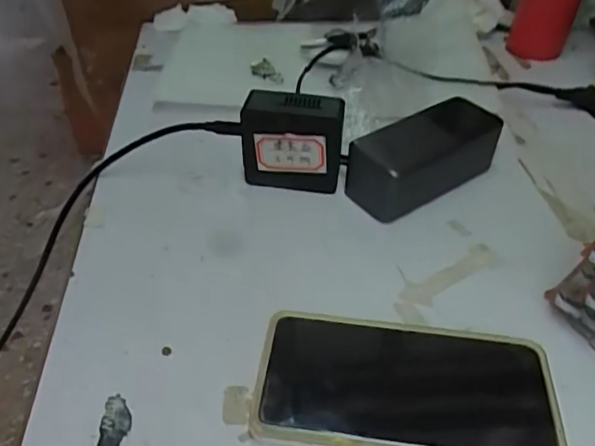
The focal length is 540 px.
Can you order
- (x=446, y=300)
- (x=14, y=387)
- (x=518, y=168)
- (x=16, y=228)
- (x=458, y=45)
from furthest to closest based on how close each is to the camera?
(x=16, y=228), (x=14, y=387), (x=458, y=45), (x=518, y=168), (x=446, y=300)

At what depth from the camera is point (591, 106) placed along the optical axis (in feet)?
1.897

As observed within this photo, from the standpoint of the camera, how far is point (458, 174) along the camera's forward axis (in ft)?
1.472

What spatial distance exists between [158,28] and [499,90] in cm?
41.7

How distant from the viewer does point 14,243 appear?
147.4 cm

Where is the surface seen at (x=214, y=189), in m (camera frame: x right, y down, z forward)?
(-0.070, -0.028, 0.456)

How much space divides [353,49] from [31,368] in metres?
1.027

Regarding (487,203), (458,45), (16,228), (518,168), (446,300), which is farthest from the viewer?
(16,228)

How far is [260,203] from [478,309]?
0.632 feet

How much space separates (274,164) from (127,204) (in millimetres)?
137

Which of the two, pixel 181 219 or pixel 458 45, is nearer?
pixel 181 219

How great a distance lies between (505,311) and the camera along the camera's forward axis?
359 millimetres

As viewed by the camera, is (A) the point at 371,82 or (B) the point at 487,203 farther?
(A) the point at 371,82

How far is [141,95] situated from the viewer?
61.3 cm

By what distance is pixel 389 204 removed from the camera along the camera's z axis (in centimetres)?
42.0

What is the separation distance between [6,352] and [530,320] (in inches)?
47.34

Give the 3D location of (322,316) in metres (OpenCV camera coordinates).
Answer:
(0.016, 0.059, 0.339)

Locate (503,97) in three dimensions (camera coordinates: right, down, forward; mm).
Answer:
(218, -133, 572)

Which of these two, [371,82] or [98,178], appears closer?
[98,178]

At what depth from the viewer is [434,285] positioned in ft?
1.230

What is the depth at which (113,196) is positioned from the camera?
462 millimetres

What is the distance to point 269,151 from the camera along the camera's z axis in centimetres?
42.9

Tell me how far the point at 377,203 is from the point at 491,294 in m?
0.108
